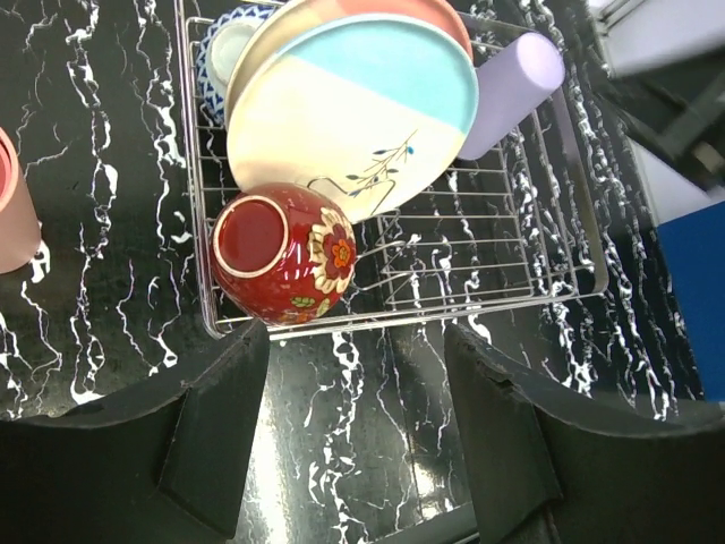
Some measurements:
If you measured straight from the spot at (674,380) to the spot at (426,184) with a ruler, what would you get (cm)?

50.5 cm

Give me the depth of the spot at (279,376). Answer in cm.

40.6 cm

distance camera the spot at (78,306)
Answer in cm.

35.1 cm

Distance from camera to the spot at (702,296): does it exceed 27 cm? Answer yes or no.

yes

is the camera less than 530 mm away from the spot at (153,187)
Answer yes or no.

yes

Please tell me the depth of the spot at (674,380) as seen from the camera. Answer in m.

0.639 m

